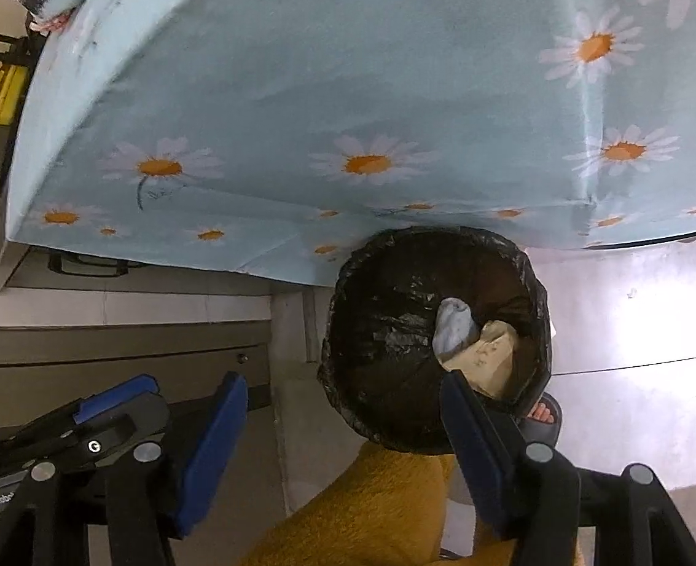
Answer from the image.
Are the camera and the tan paper napkin at pixel column 492, row 358 separated by more than 24 cm? (Y/N) -> Y
Are the camera and the light blue daisy cloth at pixel column 406, row 62 separated by more than 5.8 cm? (Y/N) -> Y
Are the camera and the spot at column 129, row 3 separated by more than 20 cm? (Y/N) -> N
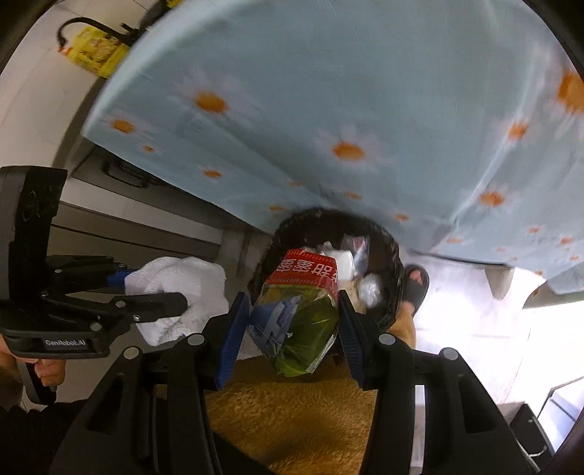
Are the camera and the bin at pixel column 387, row 292 separated by more than 14 cm? (Y/N) -> Y
Are the camera and the glossy crinkled packet at pixel column 298, row 311 separated by more than 5.5 cm? (Y/N) -> Y
Are the camera and the spot at column 268, row 223 separated by more than 80 cm? (Y/N) -> N
